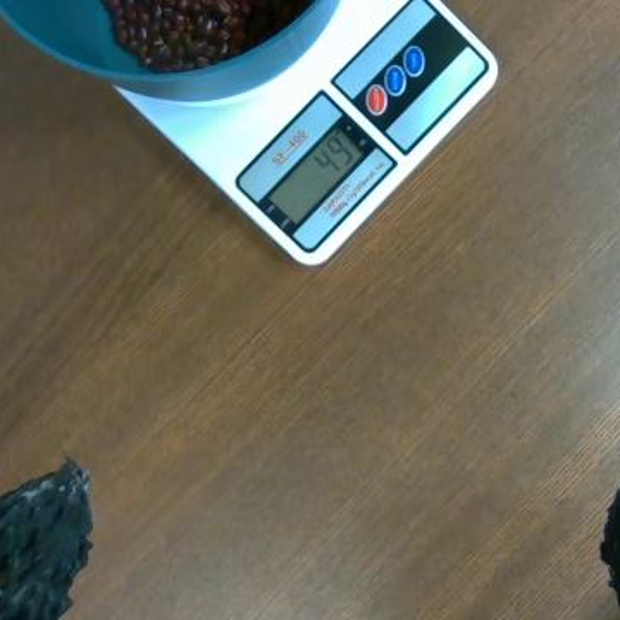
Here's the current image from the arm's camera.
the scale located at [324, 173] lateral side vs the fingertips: left
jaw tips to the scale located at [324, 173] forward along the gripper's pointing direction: 0.227 meters
